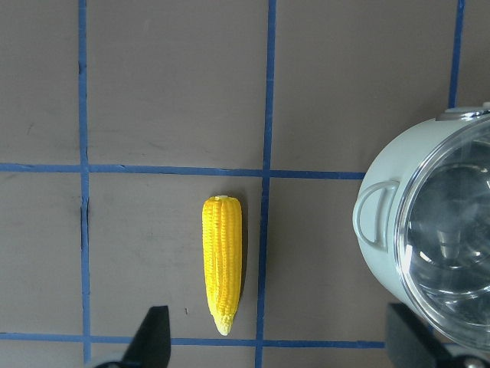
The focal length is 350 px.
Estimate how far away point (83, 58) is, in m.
0.453
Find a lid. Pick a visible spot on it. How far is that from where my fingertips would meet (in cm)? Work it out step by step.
Where the fingertips would meet: at (274, 312), depth ≈ 16.0 cm
Lid: at (442, 216), depth ≈ 43.4 cm
Forward = object depth − fingertip depth = 43.4 − 16.0 = 27.4 cm
Right of the fingertips ≈ 22.7 cm
Down from the fingertips ≈ -1.8 cm
Distance = √(forward² + right² + down²) = √(27.4² + 22.7² + (-1.8)²) = 35.6 cm
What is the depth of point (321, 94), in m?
0.462
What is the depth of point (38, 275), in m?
0.483
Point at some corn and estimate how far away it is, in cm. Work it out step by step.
Pixel: (222, 210)
Edge pixels: (222, 195), (222, 334)
Apparent size = 334 − 195 = 139 px
Physical size ≈ 18.5 cm
Depth = focal length × physical size / apparent size = 350 × 18.5 / 139 = 46.6 cm
